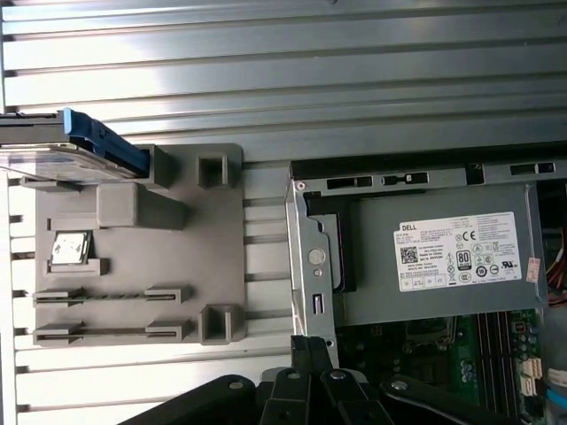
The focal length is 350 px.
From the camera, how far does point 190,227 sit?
368 mm

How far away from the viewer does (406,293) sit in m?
0.216

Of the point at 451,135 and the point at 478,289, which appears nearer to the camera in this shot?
the point at 478,289

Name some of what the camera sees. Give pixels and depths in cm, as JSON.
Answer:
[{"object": "disk", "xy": [66, 146], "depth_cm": 22.6}, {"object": "grey fixture plate", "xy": [143, 257], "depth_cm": 36.6}, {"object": "white label", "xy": [443, 257], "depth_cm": 21.7}, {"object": "small chip", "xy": [70, 251], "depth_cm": 35.5}]

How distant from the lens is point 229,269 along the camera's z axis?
1.206ft

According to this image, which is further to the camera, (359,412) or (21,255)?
(21,255)

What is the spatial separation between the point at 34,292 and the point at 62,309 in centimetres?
4.0

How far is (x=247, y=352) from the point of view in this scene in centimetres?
37.0

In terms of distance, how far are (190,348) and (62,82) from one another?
32.1 centimetres

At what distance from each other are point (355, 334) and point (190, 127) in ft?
0.909

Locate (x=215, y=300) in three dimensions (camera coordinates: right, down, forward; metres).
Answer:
(-0.071, 0.087, 0.366)

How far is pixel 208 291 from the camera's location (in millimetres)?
366

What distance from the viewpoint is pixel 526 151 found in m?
0.211

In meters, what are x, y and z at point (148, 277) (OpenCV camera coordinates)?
(-0.141, 0.063, 0.365)

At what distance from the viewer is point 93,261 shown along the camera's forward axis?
35.4 cm

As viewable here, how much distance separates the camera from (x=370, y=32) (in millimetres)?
386

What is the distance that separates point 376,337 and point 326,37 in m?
0.324

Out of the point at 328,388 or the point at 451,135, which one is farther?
the point at 451,135
